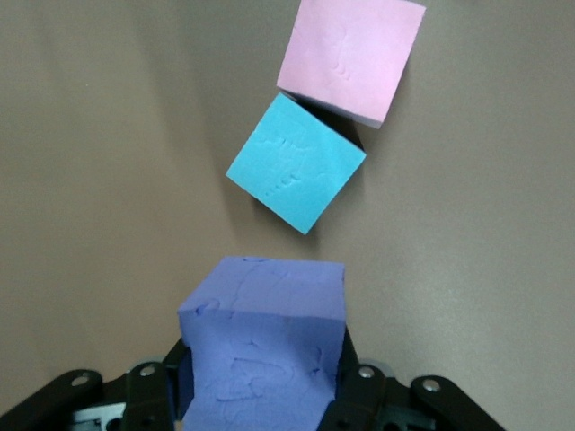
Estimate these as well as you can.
1. Asked which side of the pink block at column 350, row 45 the purple block at column 262, row 323 is on, which answer would be the truth, left or right? Format: JSON
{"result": "left"}
2. A robot computes the horizontal offset from the pink block at column 350, row 45 to the purple block at column 262, row 323 in image pixels, with x increasing rightward. Is that offset positive or negative? Format: JSON
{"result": "negative"}
3. First claim: the purple block at column 262, row 323 is closer to the camera than the light blue block at column 294, row 163. Second claim: the light blue block at column 294, row 163 is closer to the camera than the purple block at column 262, row 323. Which should be accepted, the second claim or the first claim? Format: JSON
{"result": "the first claim"}
